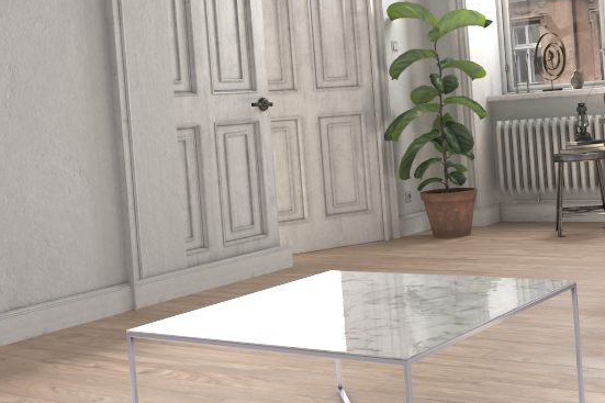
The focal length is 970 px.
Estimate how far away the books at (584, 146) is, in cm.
639.3
